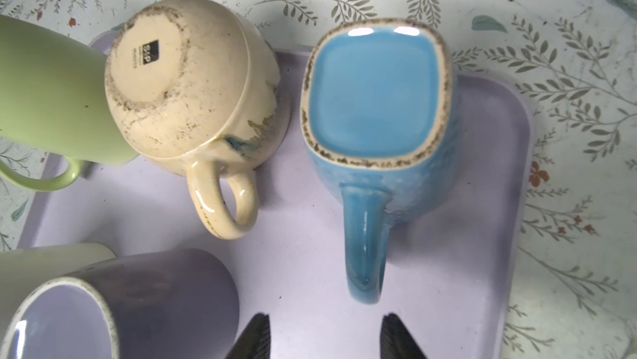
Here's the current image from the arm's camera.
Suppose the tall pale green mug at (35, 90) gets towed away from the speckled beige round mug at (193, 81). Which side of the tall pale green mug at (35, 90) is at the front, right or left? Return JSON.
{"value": "left"}
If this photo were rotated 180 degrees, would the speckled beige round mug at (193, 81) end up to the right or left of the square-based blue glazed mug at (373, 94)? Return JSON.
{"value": "right"}
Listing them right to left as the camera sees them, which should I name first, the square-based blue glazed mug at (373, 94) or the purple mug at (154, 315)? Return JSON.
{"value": "the square-based blue glazed mug"}
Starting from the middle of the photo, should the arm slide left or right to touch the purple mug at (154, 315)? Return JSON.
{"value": "left"}
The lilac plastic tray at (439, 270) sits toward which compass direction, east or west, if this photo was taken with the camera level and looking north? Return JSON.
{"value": "east"}
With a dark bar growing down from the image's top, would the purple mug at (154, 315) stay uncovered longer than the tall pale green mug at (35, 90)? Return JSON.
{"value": "yes"}
